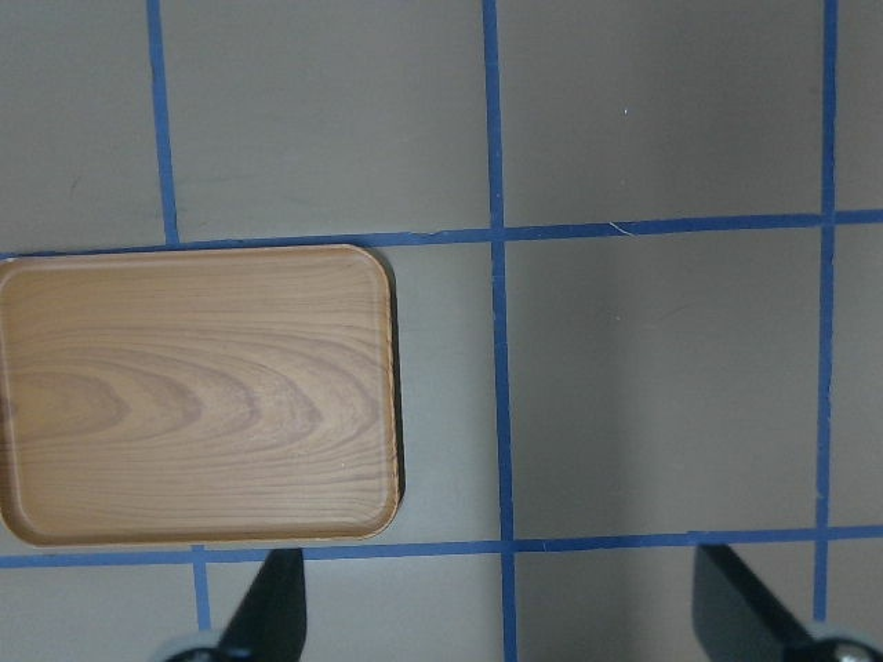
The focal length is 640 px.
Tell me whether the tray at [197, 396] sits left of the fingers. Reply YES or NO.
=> YES
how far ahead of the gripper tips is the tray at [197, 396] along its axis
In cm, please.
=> 32.8
